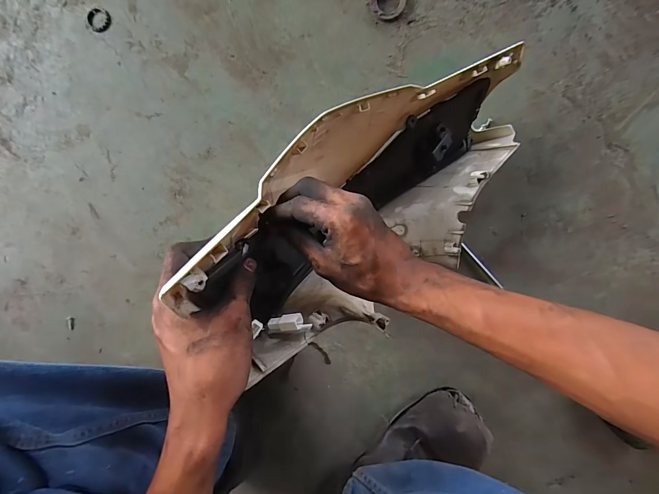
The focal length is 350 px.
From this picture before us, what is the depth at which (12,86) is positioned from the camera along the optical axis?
0.56m

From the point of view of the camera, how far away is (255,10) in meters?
0.52

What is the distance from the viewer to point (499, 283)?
0.49 metres

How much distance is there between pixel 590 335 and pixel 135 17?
2.304 feet

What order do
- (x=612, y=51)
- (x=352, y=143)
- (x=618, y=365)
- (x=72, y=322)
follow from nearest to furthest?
1. (x=618, y=365)
2. (x=352, y=143)
3. (x=612, y=51)
4. (x=72, y=322)

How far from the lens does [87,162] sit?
1.813 feet

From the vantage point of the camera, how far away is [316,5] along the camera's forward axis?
52.1 centimetres

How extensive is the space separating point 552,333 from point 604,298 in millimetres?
330

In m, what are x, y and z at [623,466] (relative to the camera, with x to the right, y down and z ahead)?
(0.411, 0.308, 0.487)

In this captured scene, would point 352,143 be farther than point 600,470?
No

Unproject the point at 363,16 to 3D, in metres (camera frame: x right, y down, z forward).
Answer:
(0.050, -0.338, 0.510)

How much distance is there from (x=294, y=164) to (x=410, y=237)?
18.3 centimetres

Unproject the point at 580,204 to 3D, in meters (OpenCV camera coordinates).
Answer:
(0.356, -0.060, 0.494)

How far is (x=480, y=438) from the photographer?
1.446 feet

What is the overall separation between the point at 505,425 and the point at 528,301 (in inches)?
14.08

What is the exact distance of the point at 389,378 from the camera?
51.6 centimetres

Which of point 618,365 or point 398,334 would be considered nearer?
point 618,365

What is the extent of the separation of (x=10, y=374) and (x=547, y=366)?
38.5cm

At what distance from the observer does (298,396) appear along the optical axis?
1.739 feet

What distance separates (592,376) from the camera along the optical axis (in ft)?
0.74

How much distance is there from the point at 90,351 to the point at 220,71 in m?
0.48

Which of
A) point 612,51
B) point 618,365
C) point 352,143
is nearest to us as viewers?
point 618,365

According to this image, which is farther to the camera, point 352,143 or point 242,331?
point 352,143
